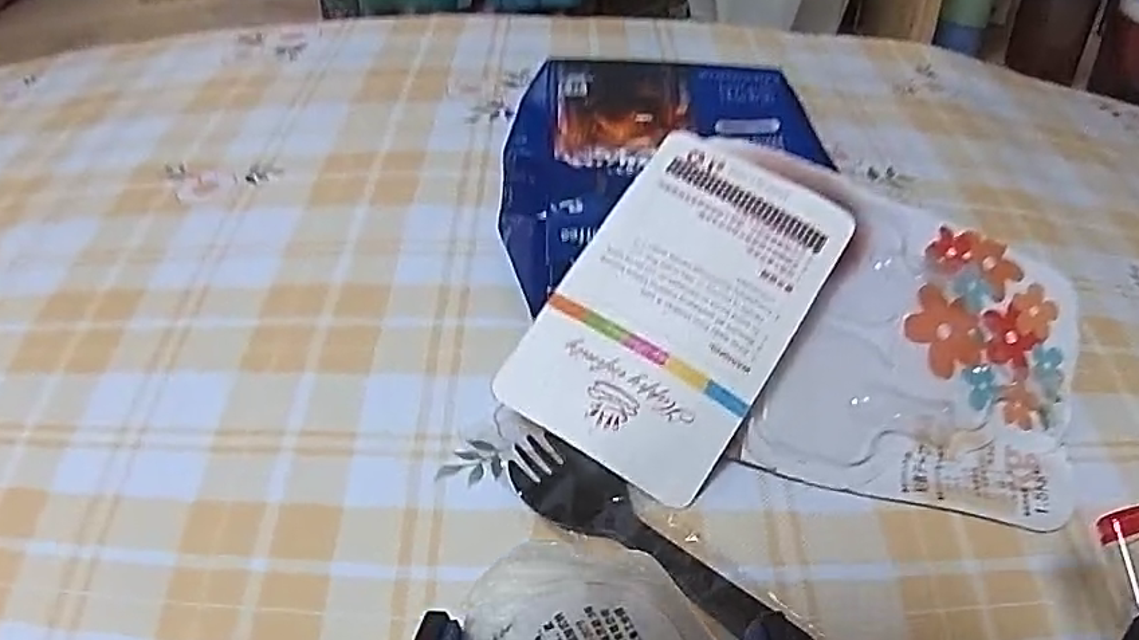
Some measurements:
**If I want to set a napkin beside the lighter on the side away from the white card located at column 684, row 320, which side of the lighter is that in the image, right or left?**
Right.

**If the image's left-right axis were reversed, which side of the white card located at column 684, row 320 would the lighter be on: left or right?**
Left.

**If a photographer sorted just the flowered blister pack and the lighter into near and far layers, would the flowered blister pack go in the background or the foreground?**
The background.

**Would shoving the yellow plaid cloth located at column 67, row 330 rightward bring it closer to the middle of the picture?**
Yes.

